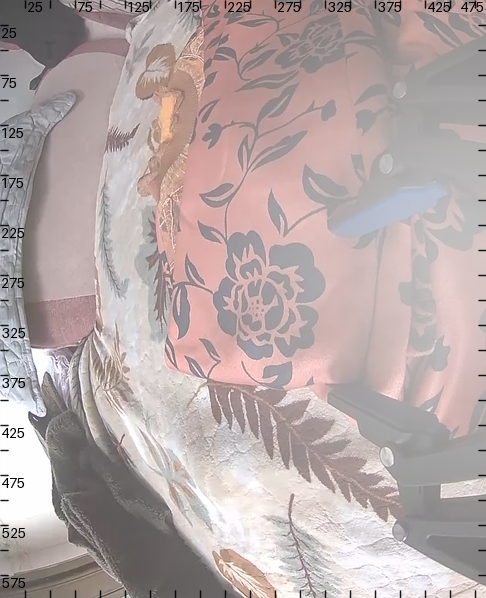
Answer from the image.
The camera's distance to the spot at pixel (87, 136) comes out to 44.4 centimetres.
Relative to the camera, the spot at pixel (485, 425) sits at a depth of 6.9 centimetres.
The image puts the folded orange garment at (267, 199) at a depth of 14.1 centimetres.
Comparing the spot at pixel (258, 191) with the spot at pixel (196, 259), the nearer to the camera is the spot at pixel (258, 191).
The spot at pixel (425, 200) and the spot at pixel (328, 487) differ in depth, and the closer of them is the spot at pixel (425, 200).
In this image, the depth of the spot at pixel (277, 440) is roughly 17.2 centimetres.
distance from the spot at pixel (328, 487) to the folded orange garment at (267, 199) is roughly 18.0 centimetres
